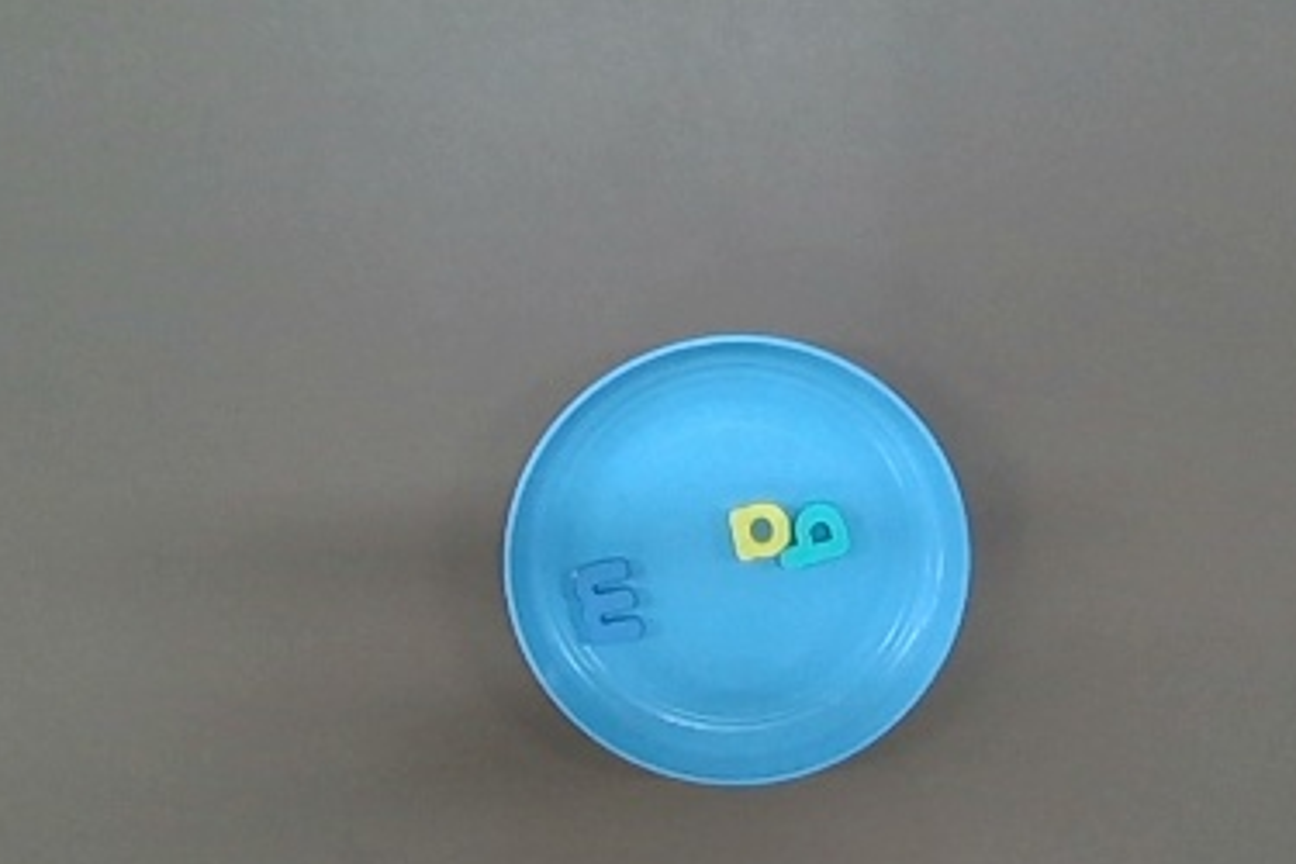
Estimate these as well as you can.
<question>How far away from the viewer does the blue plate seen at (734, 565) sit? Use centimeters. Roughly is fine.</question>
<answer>59</answer>
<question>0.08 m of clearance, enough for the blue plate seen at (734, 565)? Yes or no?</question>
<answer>no</answer>
